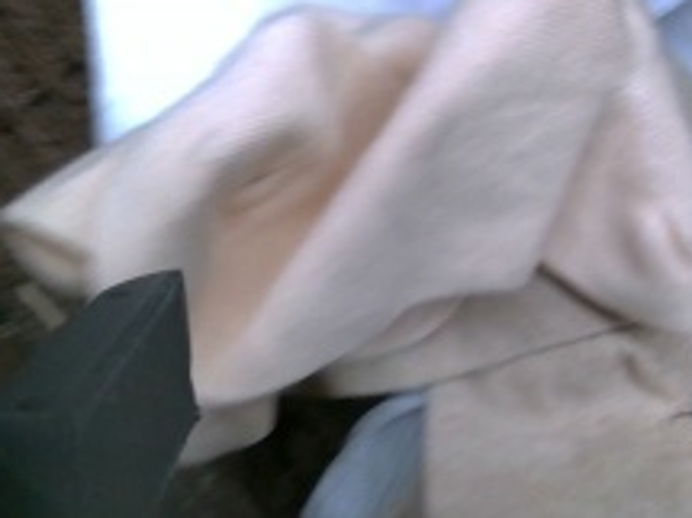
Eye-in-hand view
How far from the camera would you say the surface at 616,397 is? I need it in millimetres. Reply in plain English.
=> Estimated at 167 mm.
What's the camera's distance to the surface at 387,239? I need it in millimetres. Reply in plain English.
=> It's roughly 152 mm from the lens.
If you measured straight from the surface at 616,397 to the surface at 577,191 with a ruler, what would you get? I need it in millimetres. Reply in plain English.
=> Around 51 mm.
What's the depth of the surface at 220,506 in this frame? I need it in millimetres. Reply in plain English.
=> It's about 188 mm away.
